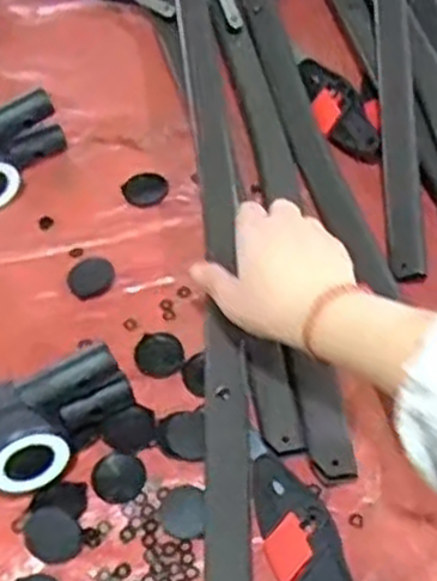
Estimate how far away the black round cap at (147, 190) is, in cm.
69.4
